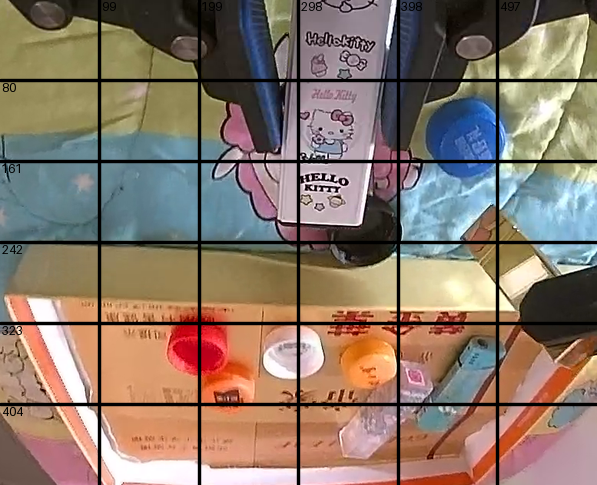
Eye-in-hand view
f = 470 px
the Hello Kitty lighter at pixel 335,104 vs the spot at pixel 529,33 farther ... the spot at pixel 529,33
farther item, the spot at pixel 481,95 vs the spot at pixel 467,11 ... the spot at pixel 481,95
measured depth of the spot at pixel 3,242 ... 18.9cm
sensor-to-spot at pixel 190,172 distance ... 17.5cm
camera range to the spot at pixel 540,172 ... 18.5cm
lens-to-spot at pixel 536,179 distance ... 18.7cm
